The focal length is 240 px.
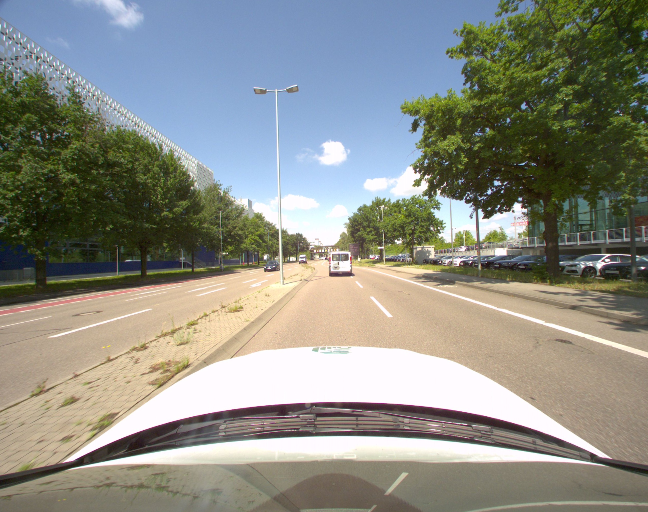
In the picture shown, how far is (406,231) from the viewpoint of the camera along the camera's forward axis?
93.8 ft

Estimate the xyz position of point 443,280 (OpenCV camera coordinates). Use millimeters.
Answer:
(7030, 1572, 14791)

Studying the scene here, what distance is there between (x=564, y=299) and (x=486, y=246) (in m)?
45.6

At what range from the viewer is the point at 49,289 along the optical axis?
18.9 metres

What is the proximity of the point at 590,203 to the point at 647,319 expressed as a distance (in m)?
7.96

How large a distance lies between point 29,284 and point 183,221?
1406 centimetres

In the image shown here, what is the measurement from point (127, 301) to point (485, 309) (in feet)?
49.0

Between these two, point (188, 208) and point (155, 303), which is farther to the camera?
point (188, 208)

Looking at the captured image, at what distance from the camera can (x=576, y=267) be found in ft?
42.5

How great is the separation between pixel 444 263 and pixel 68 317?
30.5 m

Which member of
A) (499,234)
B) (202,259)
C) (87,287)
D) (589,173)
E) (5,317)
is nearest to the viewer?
(589,173)

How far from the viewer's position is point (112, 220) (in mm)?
18964

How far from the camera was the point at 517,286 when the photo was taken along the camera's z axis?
413 inches

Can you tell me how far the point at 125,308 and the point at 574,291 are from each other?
655 inches

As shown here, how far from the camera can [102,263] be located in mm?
38355

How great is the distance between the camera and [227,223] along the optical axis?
46.1 m

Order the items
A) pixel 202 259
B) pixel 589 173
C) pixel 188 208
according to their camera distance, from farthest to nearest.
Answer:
pixel 202 259
pixel 188 208
pixel 589 173

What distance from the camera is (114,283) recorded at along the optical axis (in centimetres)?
2435

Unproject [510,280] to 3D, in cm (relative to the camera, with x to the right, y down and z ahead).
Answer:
(933, 130, 1246)

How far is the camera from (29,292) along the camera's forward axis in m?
17.9

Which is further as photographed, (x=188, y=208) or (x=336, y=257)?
(x=188, y=208)

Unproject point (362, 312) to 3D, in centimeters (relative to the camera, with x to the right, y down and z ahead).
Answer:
(94, 159, 669)

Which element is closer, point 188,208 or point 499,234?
point 188,208
